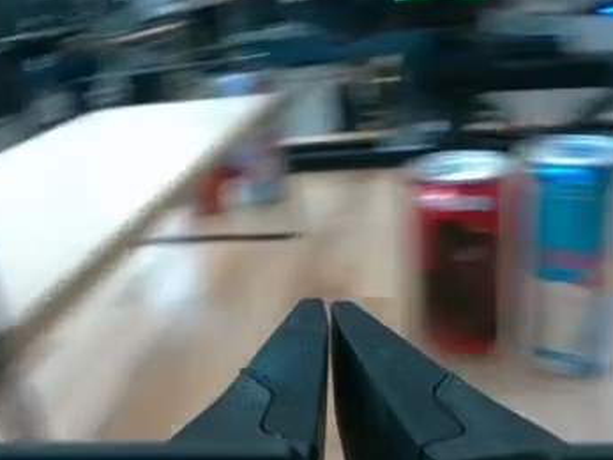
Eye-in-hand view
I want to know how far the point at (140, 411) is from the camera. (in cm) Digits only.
36.2
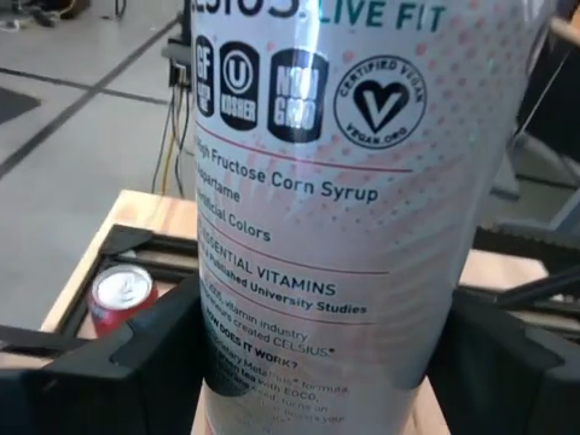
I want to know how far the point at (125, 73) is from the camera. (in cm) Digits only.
285.7
